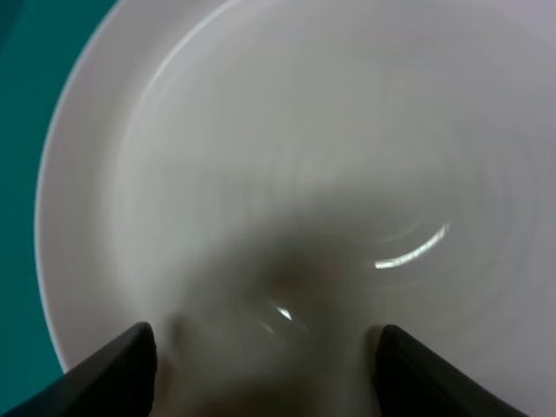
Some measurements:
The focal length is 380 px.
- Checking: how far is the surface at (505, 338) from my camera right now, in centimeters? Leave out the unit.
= 10.0
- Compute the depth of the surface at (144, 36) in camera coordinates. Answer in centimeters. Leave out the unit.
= 12.4
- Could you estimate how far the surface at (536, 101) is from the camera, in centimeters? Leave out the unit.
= 11.2
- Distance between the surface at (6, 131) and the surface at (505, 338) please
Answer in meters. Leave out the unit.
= 0.176
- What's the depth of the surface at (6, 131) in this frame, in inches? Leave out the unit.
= 5.3
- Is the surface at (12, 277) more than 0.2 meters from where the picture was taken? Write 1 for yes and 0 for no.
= 0
